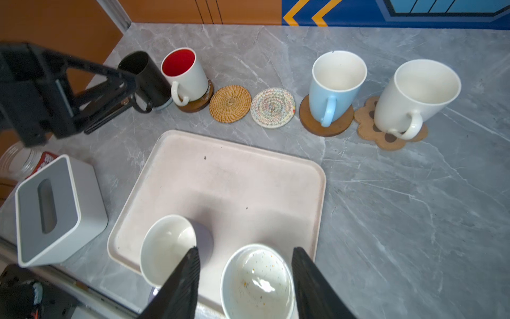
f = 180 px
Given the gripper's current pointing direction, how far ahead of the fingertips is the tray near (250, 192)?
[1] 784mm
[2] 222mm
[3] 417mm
2
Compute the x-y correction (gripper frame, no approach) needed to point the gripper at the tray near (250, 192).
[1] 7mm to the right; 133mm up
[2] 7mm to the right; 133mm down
2
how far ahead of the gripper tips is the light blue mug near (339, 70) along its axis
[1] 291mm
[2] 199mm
1
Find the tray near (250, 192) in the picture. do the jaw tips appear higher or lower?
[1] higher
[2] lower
2
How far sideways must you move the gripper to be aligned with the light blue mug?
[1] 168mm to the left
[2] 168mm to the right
2
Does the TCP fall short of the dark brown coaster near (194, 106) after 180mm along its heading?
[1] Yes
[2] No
1
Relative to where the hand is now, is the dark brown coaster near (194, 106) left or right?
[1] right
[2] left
2
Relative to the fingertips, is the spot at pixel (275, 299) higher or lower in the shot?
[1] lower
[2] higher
1
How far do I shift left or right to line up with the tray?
7mm to the right.
